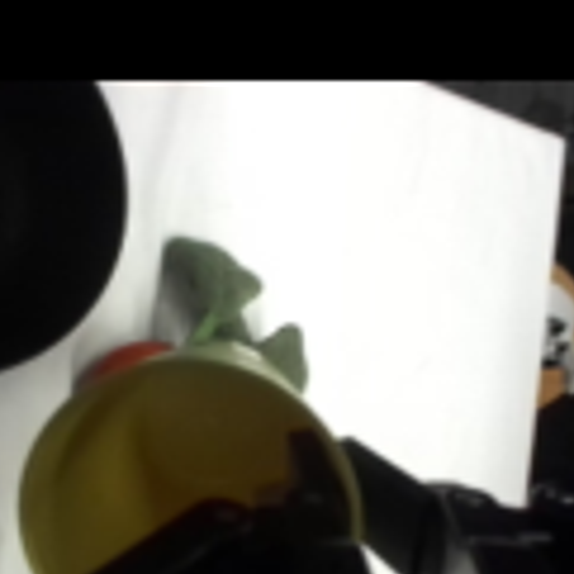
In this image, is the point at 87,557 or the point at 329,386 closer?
the point at 87,557

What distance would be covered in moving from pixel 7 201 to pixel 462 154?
0.422m

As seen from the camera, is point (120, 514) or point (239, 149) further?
point (239, 149)

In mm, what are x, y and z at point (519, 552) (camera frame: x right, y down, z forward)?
(38, 44, 93)

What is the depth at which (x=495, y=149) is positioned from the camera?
616mm

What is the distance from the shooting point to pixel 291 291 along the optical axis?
0.441m

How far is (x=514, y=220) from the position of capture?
643mm

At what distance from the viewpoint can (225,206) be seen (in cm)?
40.4

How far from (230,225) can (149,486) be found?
249mm

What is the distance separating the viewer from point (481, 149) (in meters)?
0.601

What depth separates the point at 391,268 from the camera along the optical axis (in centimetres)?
51.5

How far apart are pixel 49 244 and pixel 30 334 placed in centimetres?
5.9

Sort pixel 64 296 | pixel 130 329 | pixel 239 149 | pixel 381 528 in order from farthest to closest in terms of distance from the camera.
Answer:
pixel 239 149 → pixel 130 329 → pixel 64 296 → pixel 381 528

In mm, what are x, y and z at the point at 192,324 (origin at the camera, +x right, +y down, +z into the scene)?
(-64, 25, 383)

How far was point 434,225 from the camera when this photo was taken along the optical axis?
0.555m

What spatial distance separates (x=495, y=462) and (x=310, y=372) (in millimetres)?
305

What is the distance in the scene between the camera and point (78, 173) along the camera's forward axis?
299 mm

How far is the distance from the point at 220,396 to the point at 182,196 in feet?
0.730

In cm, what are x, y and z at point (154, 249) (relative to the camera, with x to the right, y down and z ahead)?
(-8.5, -2.4, 36.6)

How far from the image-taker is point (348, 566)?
83 mm

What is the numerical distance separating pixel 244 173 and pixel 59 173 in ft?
0.469

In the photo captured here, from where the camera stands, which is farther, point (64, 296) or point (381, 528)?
point (64, 296)

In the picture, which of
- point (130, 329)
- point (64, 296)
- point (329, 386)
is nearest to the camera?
point (64, 296)
